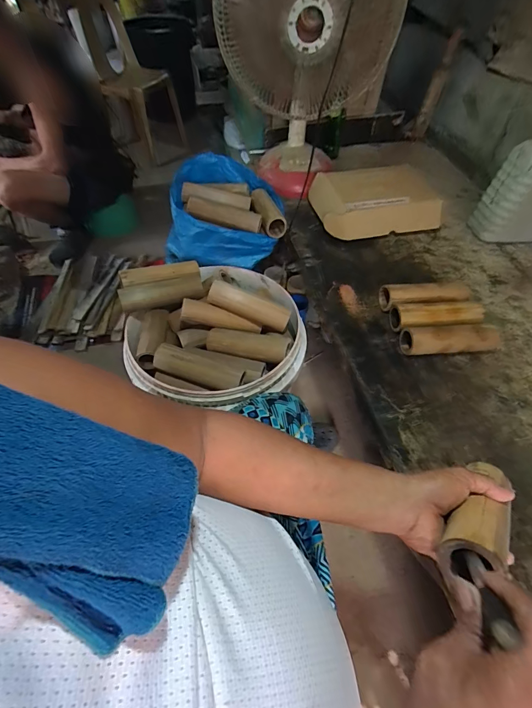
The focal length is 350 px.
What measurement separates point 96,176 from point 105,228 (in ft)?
1.30

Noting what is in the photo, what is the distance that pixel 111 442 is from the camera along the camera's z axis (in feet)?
0.71

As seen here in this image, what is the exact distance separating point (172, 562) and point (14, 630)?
82mm

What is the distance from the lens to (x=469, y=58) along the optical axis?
1.03 m

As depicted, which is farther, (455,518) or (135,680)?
(455,518)

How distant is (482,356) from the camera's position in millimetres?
699

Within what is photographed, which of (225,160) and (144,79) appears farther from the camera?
(144,79)

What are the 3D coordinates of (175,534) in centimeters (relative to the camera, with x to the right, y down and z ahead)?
(-6.0, 11.9, 23.1)

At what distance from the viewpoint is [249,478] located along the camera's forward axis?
1.236 ft

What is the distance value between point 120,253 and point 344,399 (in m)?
1.23

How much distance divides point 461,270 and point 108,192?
150.3cm

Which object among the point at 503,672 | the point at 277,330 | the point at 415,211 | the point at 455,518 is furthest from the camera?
the point at 415,211

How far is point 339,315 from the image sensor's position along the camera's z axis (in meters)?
0.75

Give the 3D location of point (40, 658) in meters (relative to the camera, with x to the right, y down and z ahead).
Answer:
(-0.117, 0.158, 0.181)

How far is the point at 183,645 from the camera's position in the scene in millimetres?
235

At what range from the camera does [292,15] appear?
2.295 feet

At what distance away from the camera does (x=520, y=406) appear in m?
0.64

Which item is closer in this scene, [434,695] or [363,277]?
[434,695]

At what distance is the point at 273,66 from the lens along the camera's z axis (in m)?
0.83

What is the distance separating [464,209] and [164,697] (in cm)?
123.6

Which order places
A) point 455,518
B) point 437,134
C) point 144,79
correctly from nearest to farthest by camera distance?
point 455,518, point 437,134, point 144,79

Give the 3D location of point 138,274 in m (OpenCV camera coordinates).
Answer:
(-0.288, -0.179, 0.788)

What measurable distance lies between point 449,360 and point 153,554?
652 mm
